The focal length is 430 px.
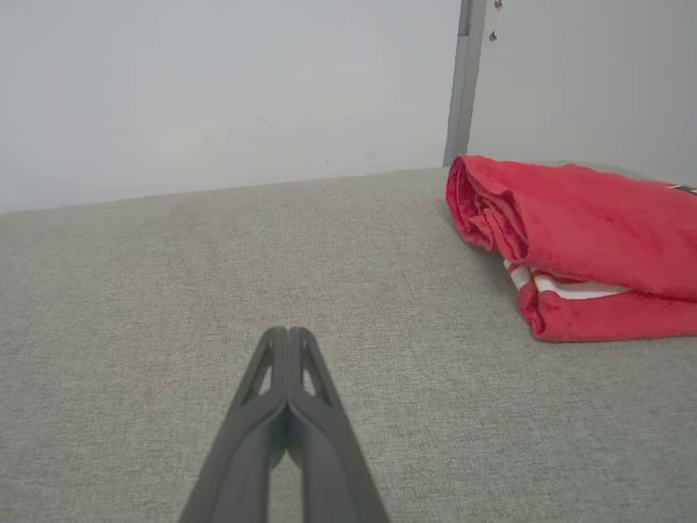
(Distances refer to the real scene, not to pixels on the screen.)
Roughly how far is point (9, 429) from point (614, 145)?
2.667ft

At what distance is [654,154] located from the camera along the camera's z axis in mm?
726

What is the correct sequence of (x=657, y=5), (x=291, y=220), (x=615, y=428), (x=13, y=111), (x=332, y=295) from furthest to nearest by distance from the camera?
(x=657, y=5), (x=13, y=111), (x=291, y=220), (x=332, y=295), (x=615, y=428)

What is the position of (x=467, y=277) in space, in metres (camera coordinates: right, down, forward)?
(0.070, 0.010, 0.270)

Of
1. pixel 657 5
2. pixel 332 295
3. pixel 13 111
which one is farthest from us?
pixel 657 5

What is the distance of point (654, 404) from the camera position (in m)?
0.202

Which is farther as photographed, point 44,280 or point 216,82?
point 216,82

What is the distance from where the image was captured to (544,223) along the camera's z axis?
9.90 inches

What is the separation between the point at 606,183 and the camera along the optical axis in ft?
0.946

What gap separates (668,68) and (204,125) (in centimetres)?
65.2

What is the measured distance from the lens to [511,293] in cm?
26.0

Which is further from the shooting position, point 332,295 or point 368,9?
point 368,9

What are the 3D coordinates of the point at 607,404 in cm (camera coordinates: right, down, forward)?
(11.1, 6.2, 20.0)

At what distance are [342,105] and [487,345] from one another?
43.4cm

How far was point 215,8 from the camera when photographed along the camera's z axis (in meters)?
0.480

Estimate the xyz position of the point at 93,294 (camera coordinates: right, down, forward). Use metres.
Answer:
(-0.161, 0.021, 0.248)

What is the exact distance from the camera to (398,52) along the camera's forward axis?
1.813 ft

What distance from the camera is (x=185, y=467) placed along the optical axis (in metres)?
0.167

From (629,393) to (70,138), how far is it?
623mm

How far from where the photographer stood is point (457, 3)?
0.539m

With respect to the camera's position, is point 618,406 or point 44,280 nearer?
point 618,406

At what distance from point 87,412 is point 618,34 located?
0.751 metres

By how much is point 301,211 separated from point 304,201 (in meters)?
0.021
